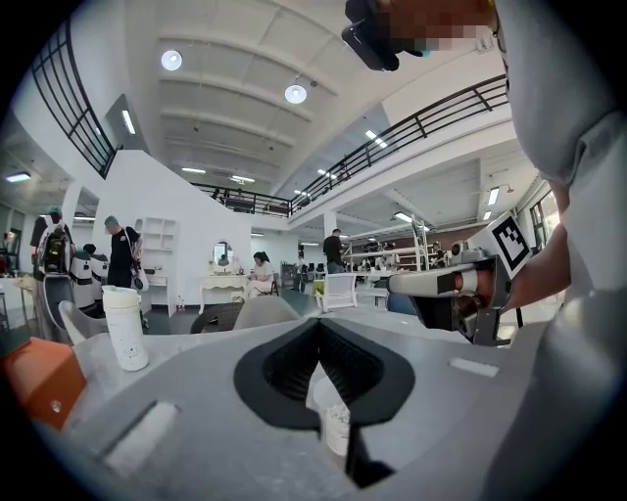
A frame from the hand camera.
camera to point 211,151 distance pls
In meters, please. Roughly is fine.
5.2
At what distance from the camera does point 282,150 appear (meters)? Roughly is fine.
5.9
Depth-wise, point 237,152 or point 208,267: which comes first?
point 208,267
I'd like the distance from the camera to point 436,188. In meters, please. Roughly is fine.
2.8
